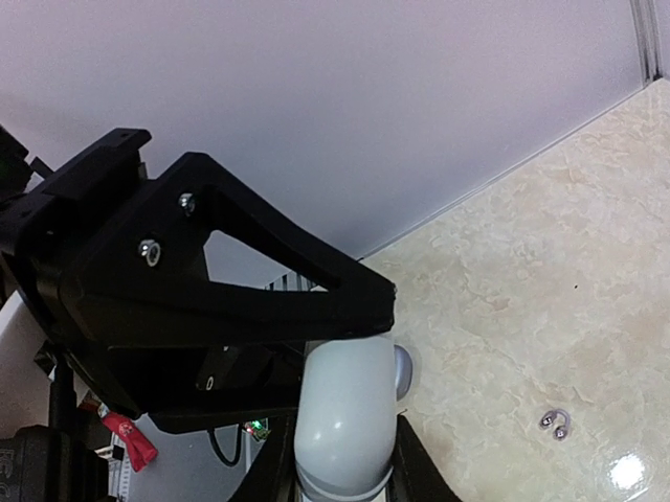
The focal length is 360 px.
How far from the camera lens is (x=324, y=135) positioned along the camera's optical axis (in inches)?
18.17

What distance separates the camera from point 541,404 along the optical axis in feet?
0.885

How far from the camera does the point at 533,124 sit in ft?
1.559

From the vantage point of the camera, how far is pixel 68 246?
0.070 meters

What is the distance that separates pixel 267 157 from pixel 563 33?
47.4 cm

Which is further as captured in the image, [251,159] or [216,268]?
[216,268]

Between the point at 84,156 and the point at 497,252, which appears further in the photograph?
the point at 497,252

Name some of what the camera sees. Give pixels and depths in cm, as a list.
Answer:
- smooth whitish-grey pebble-shaped charging case [345,397]: 7.4 cm

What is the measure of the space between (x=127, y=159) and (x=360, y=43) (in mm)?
380

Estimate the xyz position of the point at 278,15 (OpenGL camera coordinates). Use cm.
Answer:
(-6.7, 27.3, -35.1)

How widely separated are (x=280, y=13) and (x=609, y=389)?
0.518 metres

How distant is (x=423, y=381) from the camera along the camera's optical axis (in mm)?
358

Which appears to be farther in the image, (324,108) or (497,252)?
(324,108)

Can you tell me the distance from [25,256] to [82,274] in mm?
22

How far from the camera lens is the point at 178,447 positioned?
1.624 ft

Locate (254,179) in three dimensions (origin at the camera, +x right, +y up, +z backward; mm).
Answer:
(-116, 99, -492)

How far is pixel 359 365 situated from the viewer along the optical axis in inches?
3.24

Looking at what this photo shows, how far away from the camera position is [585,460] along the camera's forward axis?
21.3cm
